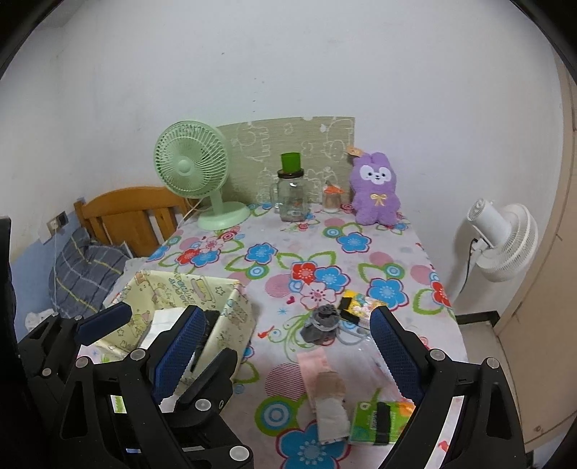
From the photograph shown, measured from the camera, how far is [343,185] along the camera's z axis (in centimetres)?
68.1

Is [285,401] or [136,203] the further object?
[136,203]

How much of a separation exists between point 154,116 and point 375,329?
913mm

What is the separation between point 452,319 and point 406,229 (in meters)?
0.310

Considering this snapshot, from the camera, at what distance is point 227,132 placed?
0.637m

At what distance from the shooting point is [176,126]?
430 mm

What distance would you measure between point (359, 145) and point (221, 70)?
0.497m

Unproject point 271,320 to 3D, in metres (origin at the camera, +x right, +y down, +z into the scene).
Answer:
(-0.024, 0.118, 0.346)

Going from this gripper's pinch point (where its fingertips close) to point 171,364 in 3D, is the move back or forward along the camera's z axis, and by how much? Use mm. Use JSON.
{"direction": "back", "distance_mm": 55}

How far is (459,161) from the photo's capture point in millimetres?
539

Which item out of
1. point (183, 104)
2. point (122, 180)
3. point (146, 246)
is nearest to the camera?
point (183, 104)

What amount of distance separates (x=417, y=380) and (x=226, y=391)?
83mm

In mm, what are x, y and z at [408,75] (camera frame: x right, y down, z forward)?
(360, -510, 434)

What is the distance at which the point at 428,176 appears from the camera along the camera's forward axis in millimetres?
601

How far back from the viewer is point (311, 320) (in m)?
0.285

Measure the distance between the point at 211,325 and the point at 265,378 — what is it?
0.345 feet

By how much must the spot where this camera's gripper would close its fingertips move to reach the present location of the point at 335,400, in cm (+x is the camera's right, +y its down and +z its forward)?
(5.4, 13.9, 7.8)

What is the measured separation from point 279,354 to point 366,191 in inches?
18.10

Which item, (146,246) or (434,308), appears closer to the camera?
(434,308)

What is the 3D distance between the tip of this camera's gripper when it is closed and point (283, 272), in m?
0.316

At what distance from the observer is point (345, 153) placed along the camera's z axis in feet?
2.045

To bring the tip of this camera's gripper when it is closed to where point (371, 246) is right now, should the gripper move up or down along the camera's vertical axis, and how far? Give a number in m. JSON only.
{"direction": "up", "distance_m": 0.039}

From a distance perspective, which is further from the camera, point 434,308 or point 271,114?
point 271,114

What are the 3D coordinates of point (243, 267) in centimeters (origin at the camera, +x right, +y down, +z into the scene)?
(-9.2, 4.4, 46.9)

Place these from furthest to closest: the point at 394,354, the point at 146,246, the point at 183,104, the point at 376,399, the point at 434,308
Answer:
the point at 146,246, the point at 183,104, the point at 434,308, the point at 376,399, the point at 394,354

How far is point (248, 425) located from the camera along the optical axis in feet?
0.668

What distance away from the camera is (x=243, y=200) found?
0.769 m
